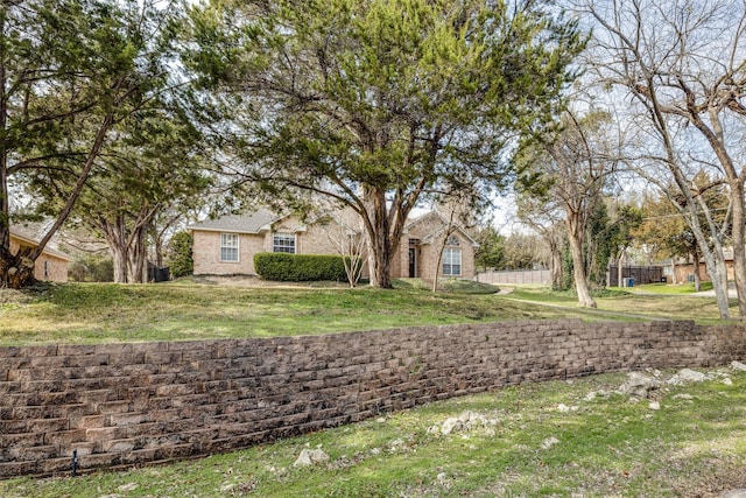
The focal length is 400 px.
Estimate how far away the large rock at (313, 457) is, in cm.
387.9
